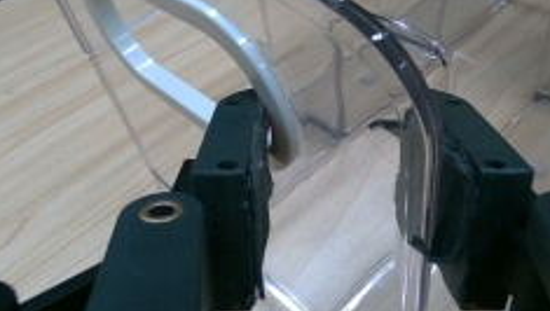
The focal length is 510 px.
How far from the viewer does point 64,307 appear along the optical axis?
72mm

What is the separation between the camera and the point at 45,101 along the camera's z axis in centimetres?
31.1

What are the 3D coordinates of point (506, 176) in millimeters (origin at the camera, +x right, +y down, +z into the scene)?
(36, 3, 78)

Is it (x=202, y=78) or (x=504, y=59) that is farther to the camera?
(x=202, y=78)

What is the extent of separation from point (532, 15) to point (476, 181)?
254 millimetres

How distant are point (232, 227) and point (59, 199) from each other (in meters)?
0.20

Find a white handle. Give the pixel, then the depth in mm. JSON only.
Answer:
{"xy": [160, 40], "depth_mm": 335}

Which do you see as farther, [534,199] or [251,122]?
[251,122]

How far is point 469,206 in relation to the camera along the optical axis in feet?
0.27

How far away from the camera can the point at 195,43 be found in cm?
32.7

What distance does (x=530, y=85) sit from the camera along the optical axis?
0.822ft

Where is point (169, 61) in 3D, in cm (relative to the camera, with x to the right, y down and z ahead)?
(-6.4, -5.8, 31.7)

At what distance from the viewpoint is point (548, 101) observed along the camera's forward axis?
9.48 inches

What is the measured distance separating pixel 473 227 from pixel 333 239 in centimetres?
13.1

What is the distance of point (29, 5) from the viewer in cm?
40.2

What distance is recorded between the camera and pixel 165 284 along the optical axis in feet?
0.20

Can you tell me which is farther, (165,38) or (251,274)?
(165,38)
